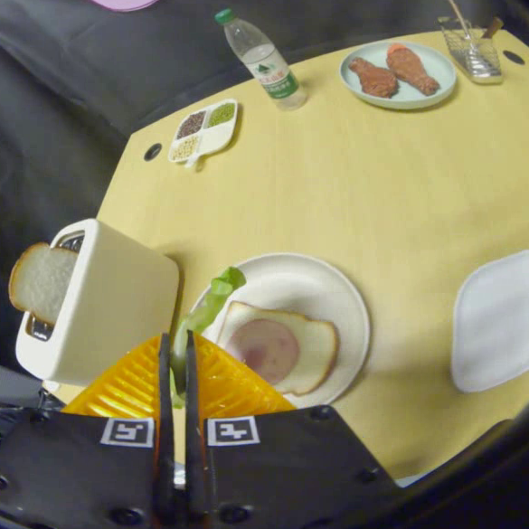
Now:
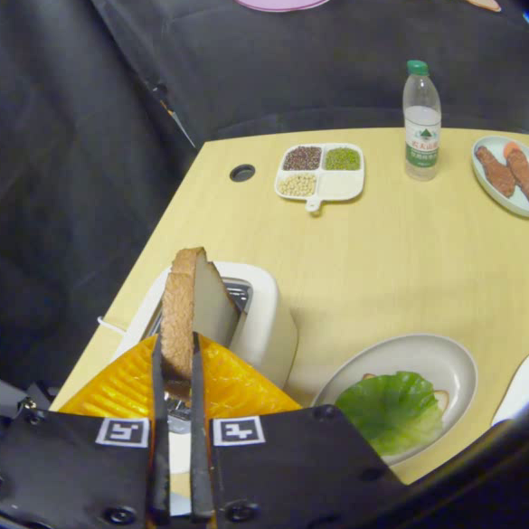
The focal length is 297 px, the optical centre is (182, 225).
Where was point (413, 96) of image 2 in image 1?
[236, 42]
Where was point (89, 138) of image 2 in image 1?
[36, 158]
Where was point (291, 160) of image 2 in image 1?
[183, 129]
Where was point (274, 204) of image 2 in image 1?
[172, 170]
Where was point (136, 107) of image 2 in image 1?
[66, 122]
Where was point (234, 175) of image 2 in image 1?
[148, 155]
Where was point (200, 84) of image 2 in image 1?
[110, 88]
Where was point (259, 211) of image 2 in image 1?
[163, 178]
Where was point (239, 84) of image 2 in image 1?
[140, 78]
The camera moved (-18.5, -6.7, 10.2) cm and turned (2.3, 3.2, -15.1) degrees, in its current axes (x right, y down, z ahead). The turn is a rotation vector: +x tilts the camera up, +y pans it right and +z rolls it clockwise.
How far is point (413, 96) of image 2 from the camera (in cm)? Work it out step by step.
Match in image 1: (236, 42)
Lens distortion: too large to triangulate
Depth ≈ 28.7 cm
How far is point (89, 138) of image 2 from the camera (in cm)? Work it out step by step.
Match in image 1: (36, 158)
Lens distortion: too large to triangulate
Depth ≈ 69.7 cm
